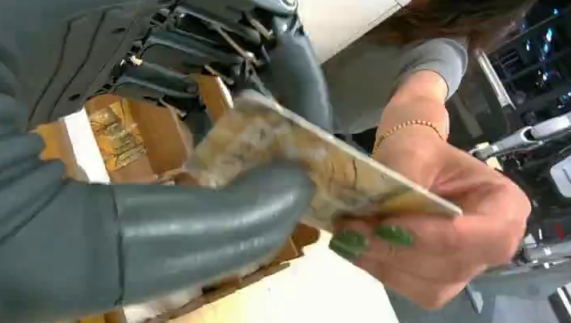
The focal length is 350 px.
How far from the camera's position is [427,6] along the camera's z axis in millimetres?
613

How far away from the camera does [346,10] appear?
44.6cm

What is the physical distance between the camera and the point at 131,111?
298 mm

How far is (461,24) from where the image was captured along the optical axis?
59.4 cm

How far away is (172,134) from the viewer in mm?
275

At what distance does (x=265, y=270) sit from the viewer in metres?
0.32

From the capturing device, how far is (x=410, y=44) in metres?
0.63

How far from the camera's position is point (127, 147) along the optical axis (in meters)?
0.29

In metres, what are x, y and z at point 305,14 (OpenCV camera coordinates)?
(0.025, -0.182, 0.423)

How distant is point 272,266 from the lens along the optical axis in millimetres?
321
